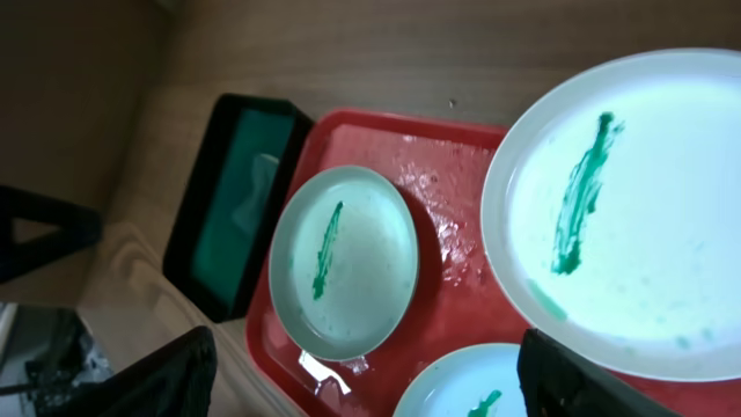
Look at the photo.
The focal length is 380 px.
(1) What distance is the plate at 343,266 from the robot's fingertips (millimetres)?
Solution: 278mm
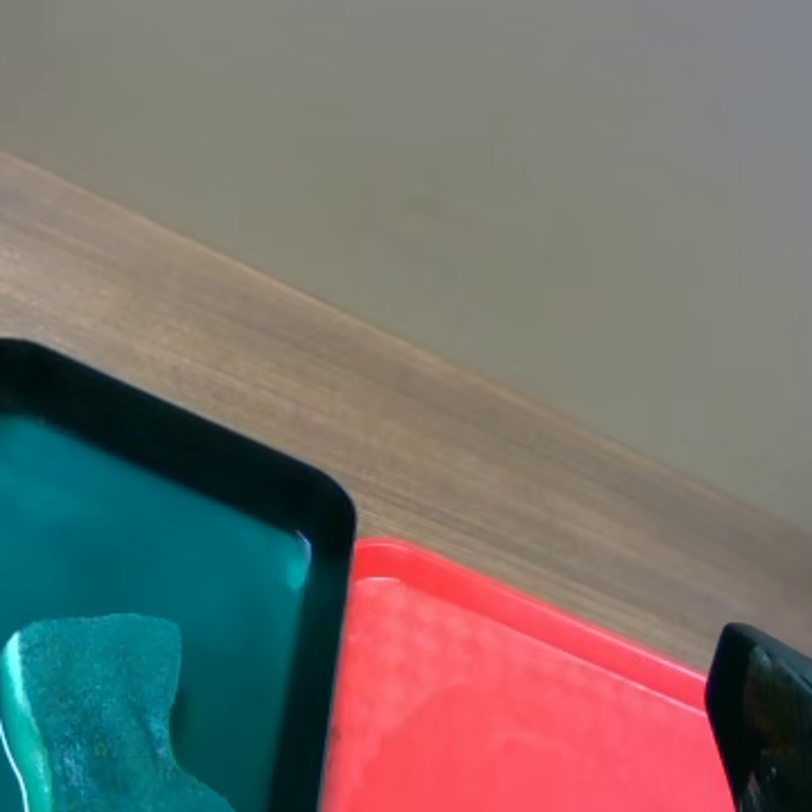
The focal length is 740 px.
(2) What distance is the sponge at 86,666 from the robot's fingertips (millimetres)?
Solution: 166mm
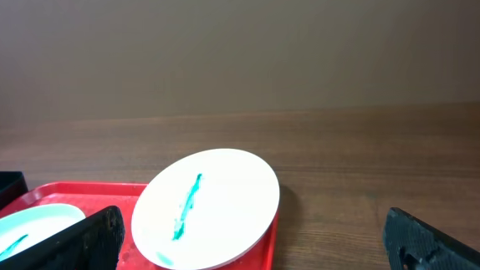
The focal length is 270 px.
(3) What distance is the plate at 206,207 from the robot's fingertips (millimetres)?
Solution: 271mm
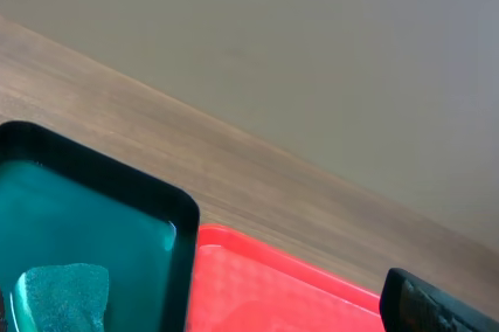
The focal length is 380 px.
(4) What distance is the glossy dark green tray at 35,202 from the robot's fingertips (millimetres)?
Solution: 254mm
